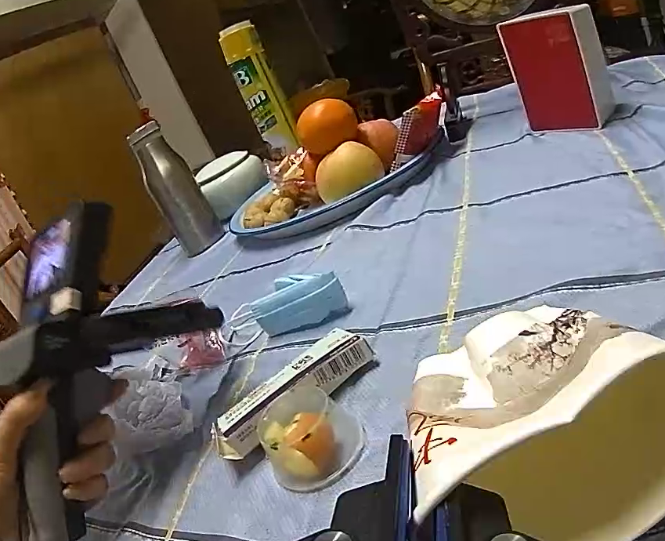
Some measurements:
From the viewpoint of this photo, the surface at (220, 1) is 2.33 m away.
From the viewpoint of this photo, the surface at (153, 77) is 2.53 m away.
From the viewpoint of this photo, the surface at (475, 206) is 0.43 m away.
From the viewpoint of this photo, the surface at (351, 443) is 0.24 m away.
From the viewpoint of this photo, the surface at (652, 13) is 1.77 m away.
